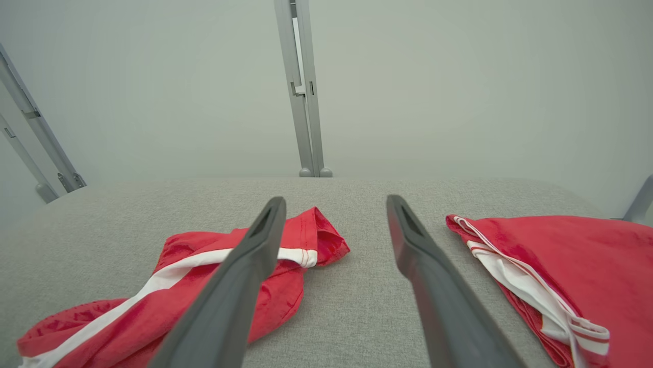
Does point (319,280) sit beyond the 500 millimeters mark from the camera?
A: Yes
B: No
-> B: No
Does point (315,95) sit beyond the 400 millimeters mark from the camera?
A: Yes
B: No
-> A: Yes
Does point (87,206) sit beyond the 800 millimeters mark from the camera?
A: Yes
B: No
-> B: No
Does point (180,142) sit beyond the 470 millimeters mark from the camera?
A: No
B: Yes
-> B: Yes
